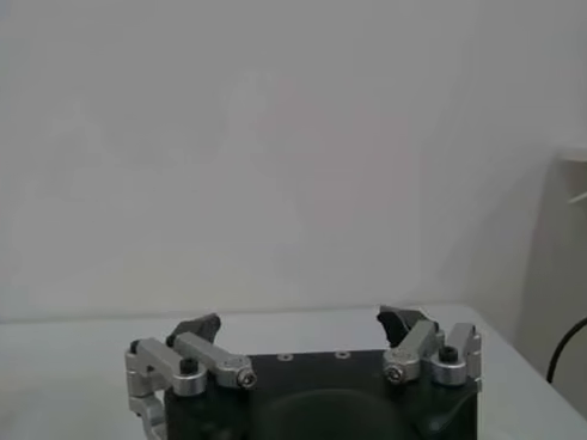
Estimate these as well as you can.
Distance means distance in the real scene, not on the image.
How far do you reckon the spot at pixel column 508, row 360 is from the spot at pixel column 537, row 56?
Approximately 37.4 centimeters.
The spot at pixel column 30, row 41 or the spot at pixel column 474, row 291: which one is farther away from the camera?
The spot at pixel column 474, row 291 lies farther out.
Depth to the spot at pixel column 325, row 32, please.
Depth: 49.9 centimeters.
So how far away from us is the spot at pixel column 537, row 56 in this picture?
50.8 centimeters or so.
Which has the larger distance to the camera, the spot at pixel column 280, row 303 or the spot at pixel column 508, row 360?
The more distant is the spot at pixel column 280, row 303.
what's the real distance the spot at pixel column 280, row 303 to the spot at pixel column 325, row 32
37.5 centimeters
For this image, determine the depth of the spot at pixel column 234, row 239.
Close to 56.4 centimeters.
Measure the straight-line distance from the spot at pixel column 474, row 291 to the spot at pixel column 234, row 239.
Roughly 35.8 centimeters in a straight line.
